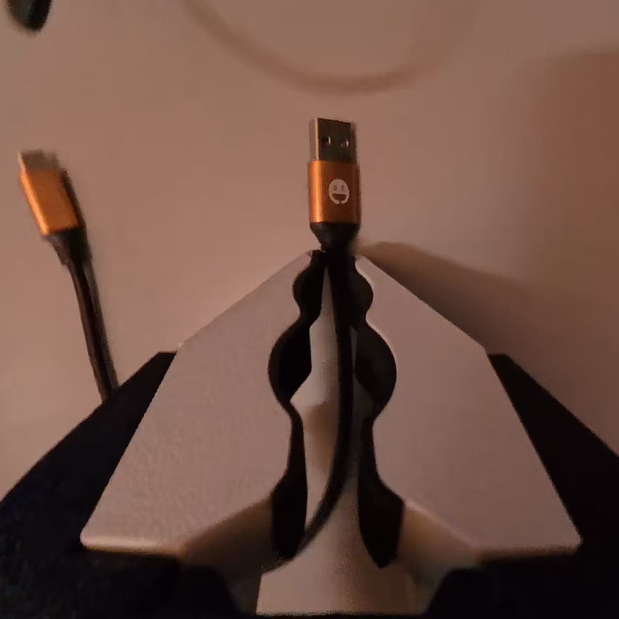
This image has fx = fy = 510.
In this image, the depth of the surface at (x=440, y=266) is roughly 14.9 cm.
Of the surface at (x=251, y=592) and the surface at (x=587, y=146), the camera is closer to the surface at (x=251, y=592).
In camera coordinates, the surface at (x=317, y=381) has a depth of 16.1 cm.
